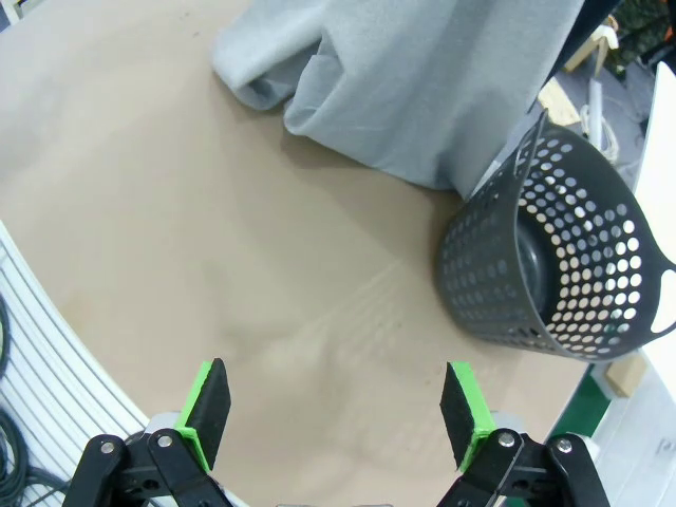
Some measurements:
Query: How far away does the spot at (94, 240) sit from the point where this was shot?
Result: Around 405 millimeters.
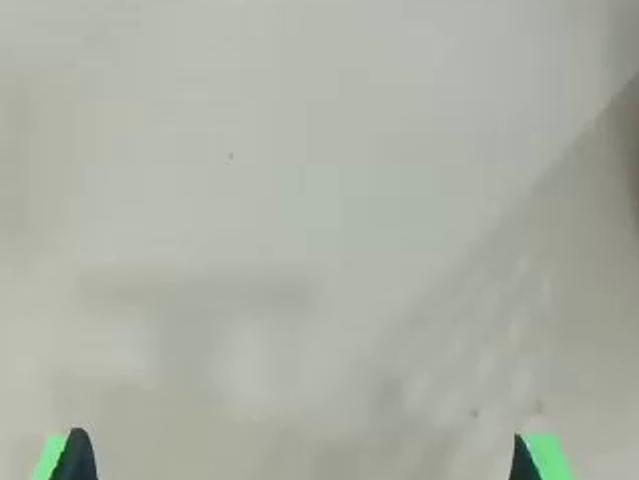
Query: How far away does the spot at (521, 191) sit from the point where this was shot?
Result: Around 267 millimeters.
